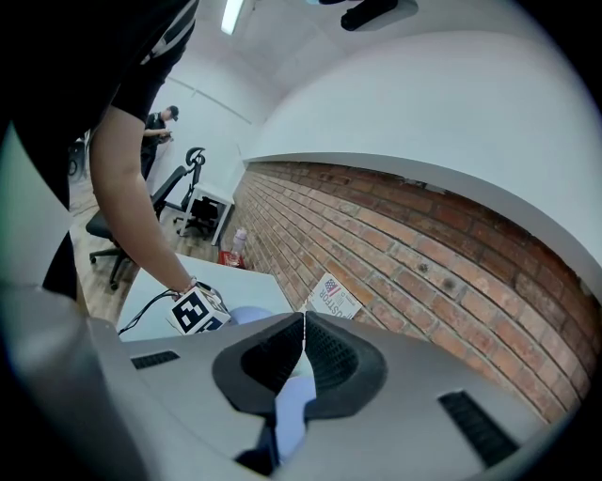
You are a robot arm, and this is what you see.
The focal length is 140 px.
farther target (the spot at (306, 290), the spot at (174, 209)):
The spot at (174, 209)
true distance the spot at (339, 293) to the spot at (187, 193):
108 inches
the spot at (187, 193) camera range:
77 inches
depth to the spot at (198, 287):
9 inches
